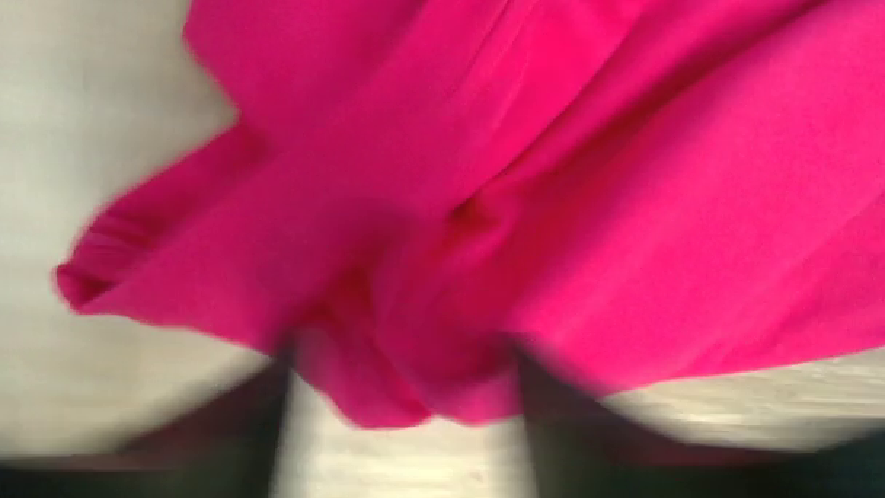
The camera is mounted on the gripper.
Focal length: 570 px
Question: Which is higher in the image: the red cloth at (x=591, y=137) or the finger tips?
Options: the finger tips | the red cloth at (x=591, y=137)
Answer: the red cloth at (x=591, y=137)

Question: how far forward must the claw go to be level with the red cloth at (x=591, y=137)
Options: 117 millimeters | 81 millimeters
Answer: 81 millimeters

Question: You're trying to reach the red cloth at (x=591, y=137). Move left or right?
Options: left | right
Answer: right

